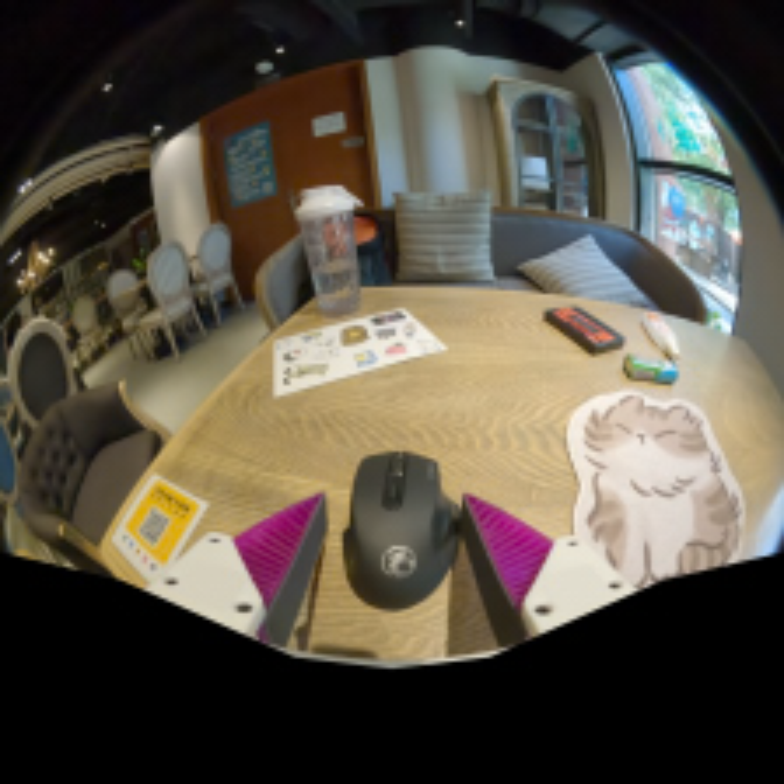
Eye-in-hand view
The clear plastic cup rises 0.211 m from the table.
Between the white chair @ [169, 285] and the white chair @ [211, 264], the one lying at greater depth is the white chair @ [211, 264].
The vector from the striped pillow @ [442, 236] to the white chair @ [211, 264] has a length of 2.419 m.
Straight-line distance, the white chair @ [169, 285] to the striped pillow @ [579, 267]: 2.910 m.
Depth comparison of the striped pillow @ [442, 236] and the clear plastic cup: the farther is the striped pillow.
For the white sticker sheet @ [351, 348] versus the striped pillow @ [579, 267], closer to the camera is the white sticker sheet.
